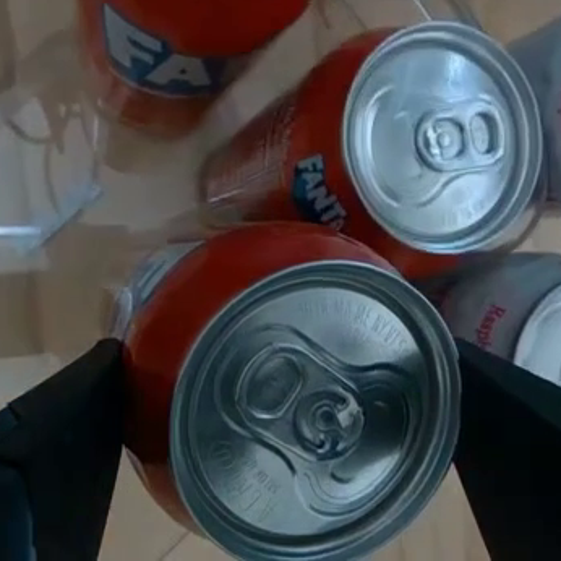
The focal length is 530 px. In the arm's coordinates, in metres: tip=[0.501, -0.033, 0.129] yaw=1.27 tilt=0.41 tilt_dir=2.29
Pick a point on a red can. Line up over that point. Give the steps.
Red can: at (315, 402)
Spot straight below the gripper: (273, 359)
Offset right in the image ≈ 0.000 m
Offset up in the image ≈ -0.003 m
Image right, in the arm's axes = (cos(yaw), sin(yaw)) = (cos(1.27), sin(1.27)) = (0.296, 0.955)
Image up, in the arm's axes = (-sin(yaw), cos(yaw)) = (-0.955, 0.296)
Move = offset right × image right + offset up × image up = 0.000 × (0.296, 0.955) + (-0.003) × (-0.955, 0.296) = (0.003, -0.001) m
Target = tip + move = (0.501, -0.033) + (0.003, -0.001) = (0.504, -0.034) m
Distance to move = √(0.003² + (-0.001)²) = 0.003 m
Lined up already (within 0.02 m)? 0.003 < 0.02, so yes
